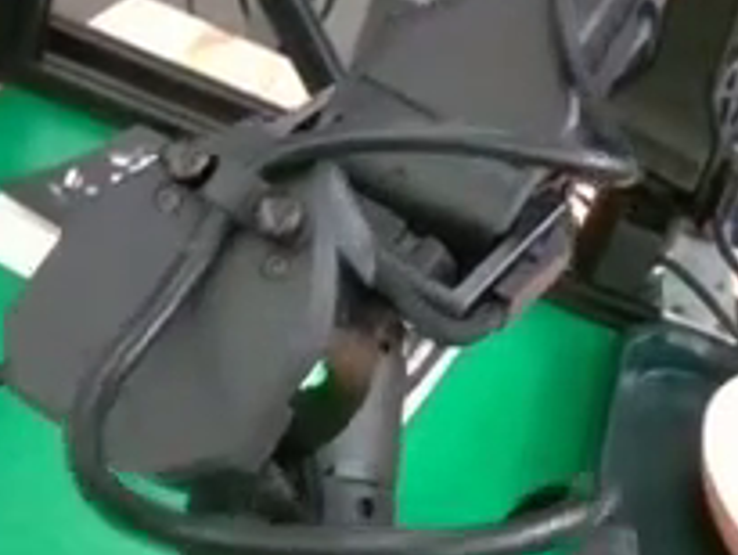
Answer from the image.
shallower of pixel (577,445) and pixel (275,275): Pixel (275,275)
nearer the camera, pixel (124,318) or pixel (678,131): Pixel (124,318)
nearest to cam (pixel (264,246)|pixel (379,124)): Pixel (264,246)
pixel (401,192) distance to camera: 28.4 cm
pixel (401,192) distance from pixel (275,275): 4.8 cm
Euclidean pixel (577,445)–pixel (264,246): 36.9 cm
